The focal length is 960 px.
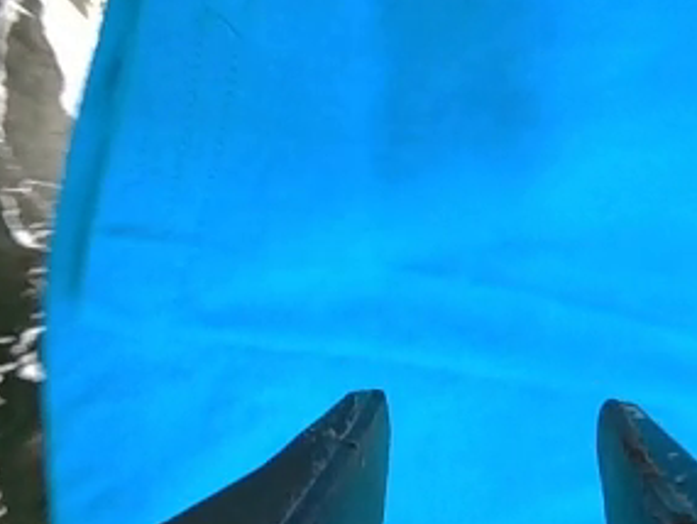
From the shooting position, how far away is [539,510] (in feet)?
0.769

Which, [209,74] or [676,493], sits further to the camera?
[209,74]

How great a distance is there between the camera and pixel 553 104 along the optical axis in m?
0.188

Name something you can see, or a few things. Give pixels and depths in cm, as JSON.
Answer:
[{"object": "cloth", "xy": [524, 192], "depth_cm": 19.7}]

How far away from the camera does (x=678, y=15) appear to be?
0.180m

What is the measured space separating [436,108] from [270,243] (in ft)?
0.149

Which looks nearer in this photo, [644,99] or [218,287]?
[644,99]

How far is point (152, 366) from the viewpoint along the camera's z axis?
0.718 ft

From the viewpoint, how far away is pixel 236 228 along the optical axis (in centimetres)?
20.5

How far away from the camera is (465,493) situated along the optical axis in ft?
0.764

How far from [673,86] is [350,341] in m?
0.089

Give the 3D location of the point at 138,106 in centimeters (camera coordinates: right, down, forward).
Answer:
(-4.0, -3.0, 19.3)

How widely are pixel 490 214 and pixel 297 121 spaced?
0.145 feet

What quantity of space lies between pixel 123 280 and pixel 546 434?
0.102m

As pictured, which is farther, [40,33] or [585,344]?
[585,344]

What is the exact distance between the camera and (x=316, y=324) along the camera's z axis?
0.214 m

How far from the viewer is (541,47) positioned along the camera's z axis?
7.22 inches

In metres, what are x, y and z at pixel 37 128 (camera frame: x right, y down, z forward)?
(-0.060, -0.026, 0.201)
